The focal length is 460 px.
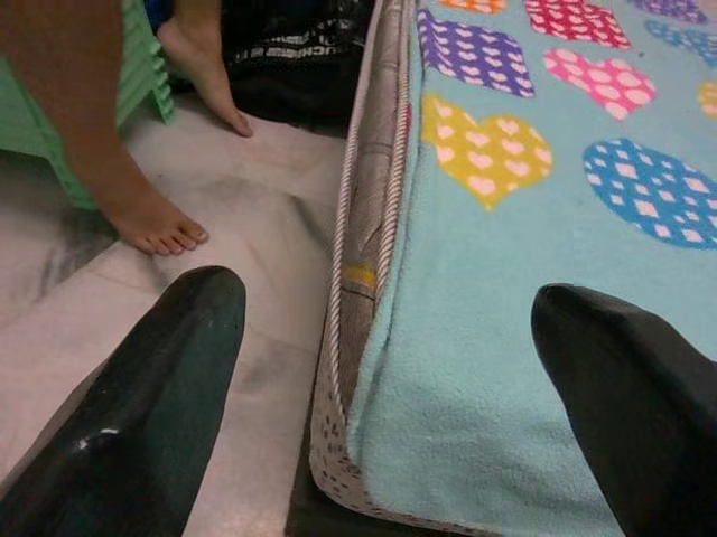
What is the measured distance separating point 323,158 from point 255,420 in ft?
1.870

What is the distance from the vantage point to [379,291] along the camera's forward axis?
263 mm

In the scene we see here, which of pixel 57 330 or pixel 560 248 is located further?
pixel 57 330

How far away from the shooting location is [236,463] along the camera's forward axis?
1.934ft

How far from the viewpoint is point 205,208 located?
0.850 metres

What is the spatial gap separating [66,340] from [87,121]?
31.9cm

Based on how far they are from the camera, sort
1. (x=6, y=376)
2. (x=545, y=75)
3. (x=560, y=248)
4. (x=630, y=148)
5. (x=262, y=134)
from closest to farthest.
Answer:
(x=560, y=248)
(x=630, y=148)
(x=545, y=75)
(x=6, y=376)
(x=262, y=134)

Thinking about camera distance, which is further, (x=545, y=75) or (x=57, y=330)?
(x=57, y=330)

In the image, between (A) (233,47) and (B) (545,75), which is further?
(A) (233,47)

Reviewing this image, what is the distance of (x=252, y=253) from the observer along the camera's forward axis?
2.643 feet

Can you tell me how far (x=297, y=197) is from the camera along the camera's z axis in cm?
89.4

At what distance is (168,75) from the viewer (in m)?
0.980

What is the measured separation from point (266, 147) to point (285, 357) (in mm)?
494

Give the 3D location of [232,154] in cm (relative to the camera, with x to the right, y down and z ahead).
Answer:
(-27.1, -23.2, 94.2)

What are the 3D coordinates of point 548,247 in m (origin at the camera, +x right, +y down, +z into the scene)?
(0.125, -0.013, 0.307)

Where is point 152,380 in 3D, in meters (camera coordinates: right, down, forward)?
(-0.028, 0.015, 0.061)

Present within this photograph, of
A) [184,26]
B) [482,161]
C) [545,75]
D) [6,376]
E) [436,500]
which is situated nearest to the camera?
[436,500]

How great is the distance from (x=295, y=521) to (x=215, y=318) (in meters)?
0.425

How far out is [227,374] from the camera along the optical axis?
0.299 ft

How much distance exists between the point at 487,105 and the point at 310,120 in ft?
2.274

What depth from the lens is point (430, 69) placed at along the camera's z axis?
42.0cm

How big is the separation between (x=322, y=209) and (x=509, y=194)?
0.581 meters

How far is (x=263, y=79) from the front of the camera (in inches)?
39.08
